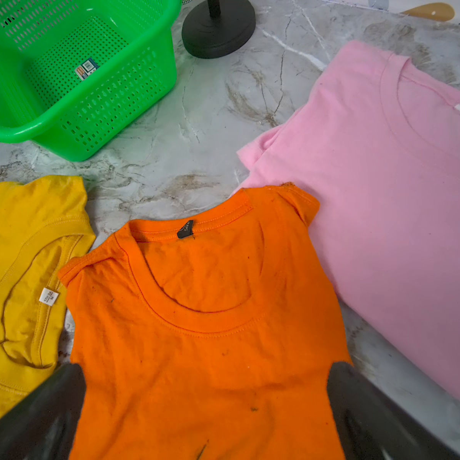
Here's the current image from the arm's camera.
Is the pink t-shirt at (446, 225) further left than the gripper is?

No

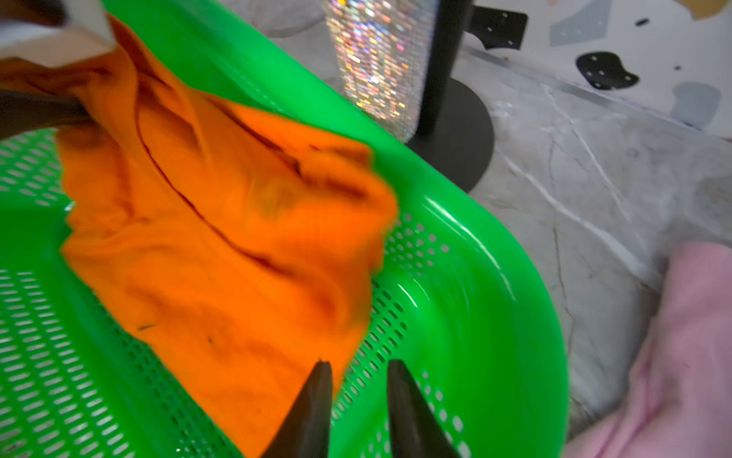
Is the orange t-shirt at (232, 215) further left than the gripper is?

Yes

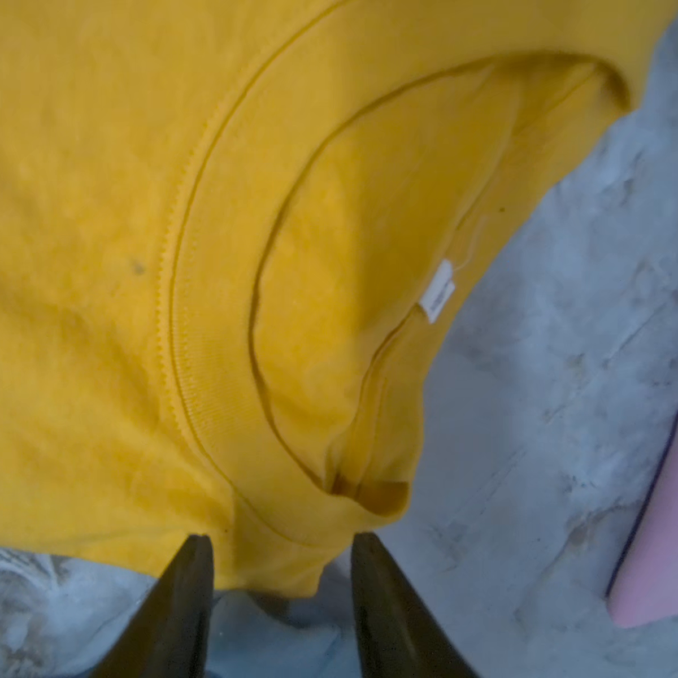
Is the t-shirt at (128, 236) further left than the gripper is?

Yes

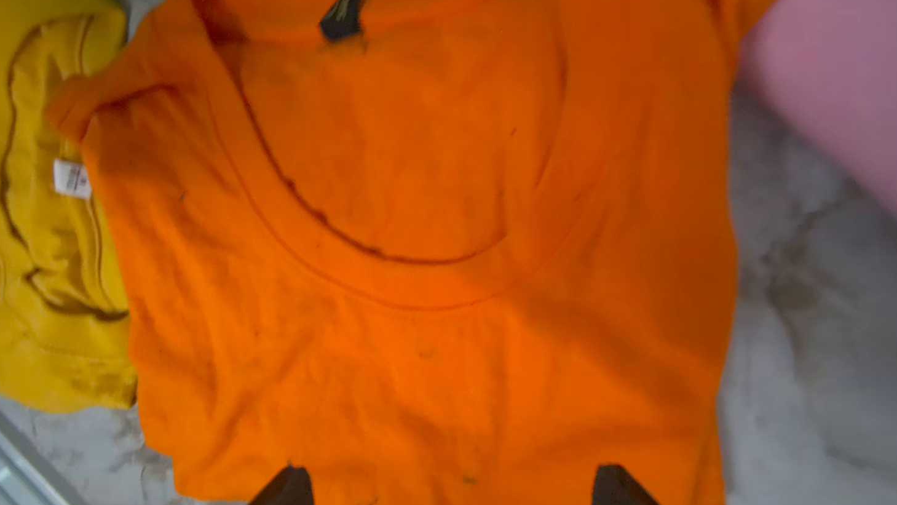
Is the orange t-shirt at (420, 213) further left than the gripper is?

Yes

